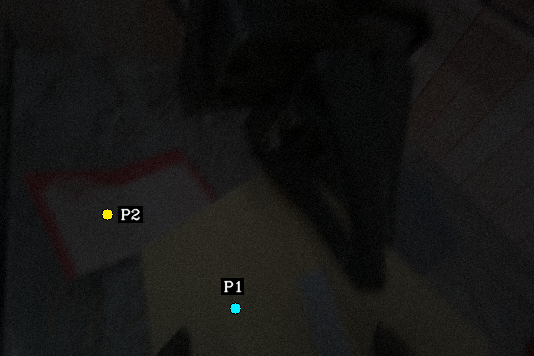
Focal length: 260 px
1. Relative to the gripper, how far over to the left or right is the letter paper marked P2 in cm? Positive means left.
19.2
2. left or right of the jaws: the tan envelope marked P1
left
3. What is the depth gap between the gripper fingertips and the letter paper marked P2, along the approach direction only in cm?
17.7
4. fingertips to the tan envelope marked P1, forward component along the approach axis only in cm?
3.4
